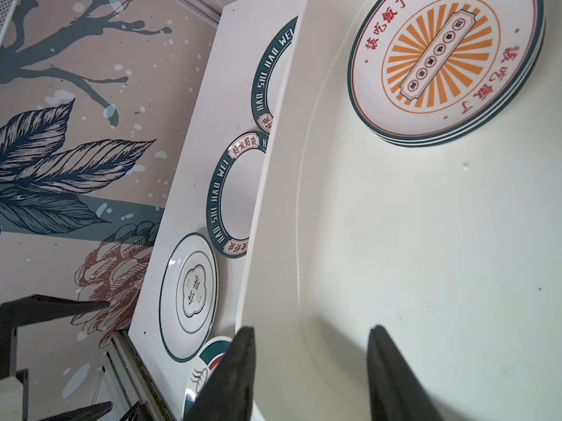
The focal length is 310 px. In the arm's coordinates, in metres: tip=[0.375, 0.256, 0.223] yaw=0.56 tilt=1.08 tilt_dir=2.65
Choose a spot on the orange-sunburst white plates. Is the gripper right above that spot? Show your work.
Orange-sunburst white plates: at (442, 47)
Spot straight below the gripper: (487, 319)
Error right in the image ≈ 0.014 m (measured parallel to the ground, though from here the point appears left of the landing spot)
Error up in the image ≈ 0.219 m
Image right, in the arm's axes = (cos(yaw), sin(yaw)) = (cos(0.56), sin(0.56)) = (0.847, 0.531)
Image up, in the arm's axes = (-sin(yaw), cos(yaw)) = (-0.531, 0.847)
Move = error right · image right + error up · image up = 0.014 · (0.847, 0.531) + 0.219 · (-0.531, 0.847) = (-0.104, 0.193) m
Goal = tip + move = (0.375, 0.256) + (-0.104, 0.193) = (0.271, 0.449) m
Length of the move = √((-0.104)² + 0.193²) = 0.219 m
Lined up (within 0.02 m)? 0.219 ≥ 0.02, so no
